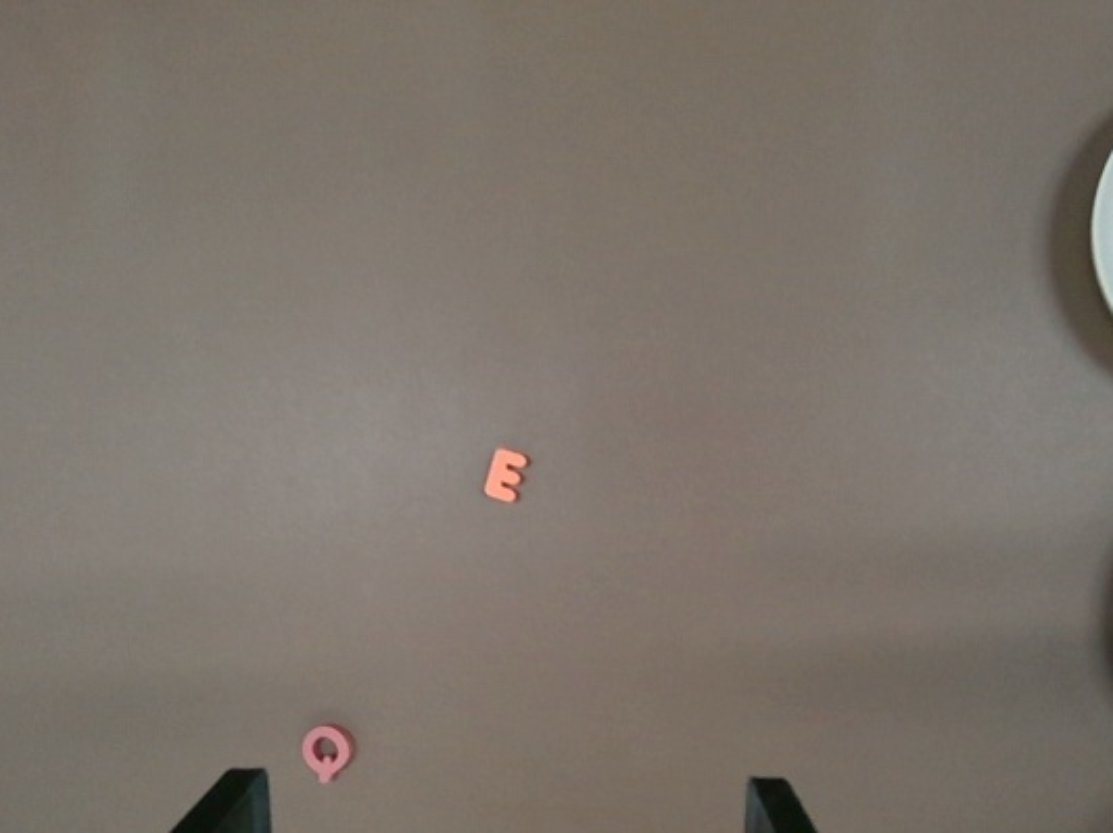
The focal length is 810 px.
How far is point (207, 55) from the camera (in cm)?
54.3
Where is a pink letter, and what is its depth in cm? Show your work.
Location: (326, 752)
Edge pixels: (309, 767), (346, 730)
Size in the image = √((346 − 309)² + (767 − 730)²) = 52 px
True size ≈ 3.6 cm
Depth = focal length × true size ÷ size in the image = 810 × 3.6 ÷ 52 = 56.1 cm
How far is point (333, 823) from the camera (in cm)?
55.1
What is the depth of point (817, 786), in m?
0.513
